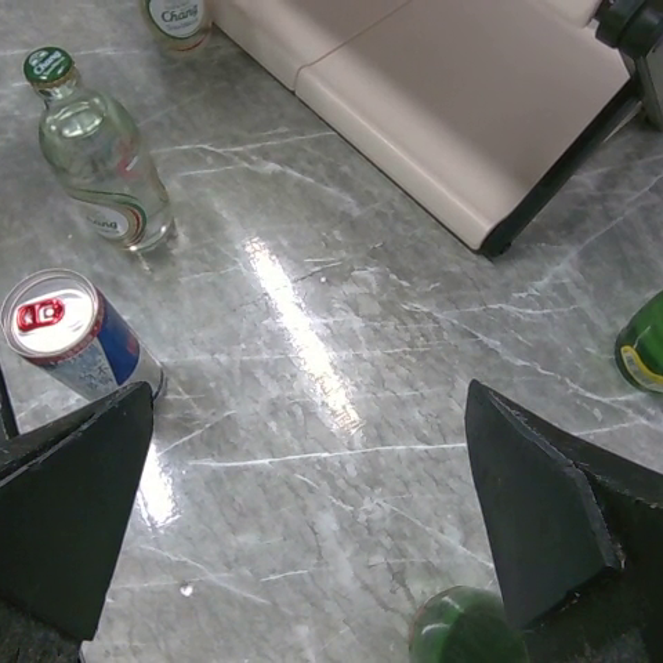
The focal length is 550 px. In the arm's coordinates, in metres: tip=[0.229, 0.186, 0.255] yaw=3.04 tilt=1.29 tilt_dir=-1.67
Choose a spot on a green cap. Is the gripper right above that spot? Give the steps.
Green cap: pixel (49, 62)
Spot straight below the gripper: (321, 497)
Error right in the image ~ -0.154 m
Error up in the image ~ 0.215 m
Image right, in the arm's axes = (cos(yaw), sin(yaw)) = (cos(3.04), sin(3.04)) = (-0.995, 0.101)
Image up, in the arm's axes = (-sin(yaw), cos(yaw)) = (-0.101, -0.995)
Move = error right * image right + error up * image up = -0.154 * (-0.995, 0.101) + 0.215 * (-0.101, -0.995) = (0.132, -0.229) m
Goal = tip + move = (0.229, 0.186) + (0.132, -0.229) = (0.361, -0.043) m
Distance to move = sqrt(0.132**2 + (-0.229)**2) = 0.264 m
Lined up (within 0.02 m)? 0.264 >= 0.02, so no
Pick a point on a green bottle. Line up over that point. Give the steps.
Green bottle: pixel (460, 627)
Spot straight below the gripper: (321, 497)
Error right in the image ~ 0.071 m
Error up in the image ~ -0.071 m
Image right, in the arm's axes = (cos(yaw), sin(yaw)) = (cos(3.04), sin(3.04)) = (-0.995, 0.101)
Image up, in the arm's axes = (-sin(yaw), cos(yaw)) = (-0.101, -0.995)
Move = error right * image right + error up * image up = 0.071 * (-0.995, 0.101) + (-0.071) * (-0.101, -0.995) = (-0.063, 0.078) m
Goal = tip + move = (0.229, 0.186) + (-0.063, 0.078) = (0.166, 0.264) m
Distance to move = sqrt((-0.063)**2 + 0.078**2) = 0.100 m
Already lined up (within 0.02 m)? 0.100 >= 0.02, so no
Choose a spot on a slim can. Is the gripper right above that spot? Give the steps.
Slim can: pixel (61, 325)
Spot straight below the gripper: (321, 497)
Error right in the image ~ -0.134 m
Error up in the image ~ 0.070 m
Image right, in the arm's axes = (cos(yaw), sin(yaw)) = (cos(3.04), sin(3.04)) = (-0.995, 0.101)
Image up, in the arm's axes = (-sin(yaw), cos(yaw)) = (-0.101, -0.995)
Move = error right * image right + error up * image up = -0.134 * (-0.995, 0.101) + 0.070 * (-0.101, -0.995) = (0.126, -0.083) m
Goal = tip + move = (0.229, 0.186) + (0.126, -0.083) = (0.355, 0.103) m
Distance to move = sqrt(0.126**2 + (-0.083)**2) = 0.151 m
Lined up (within 0.02 m)? 0.151 >= 0.02, so no
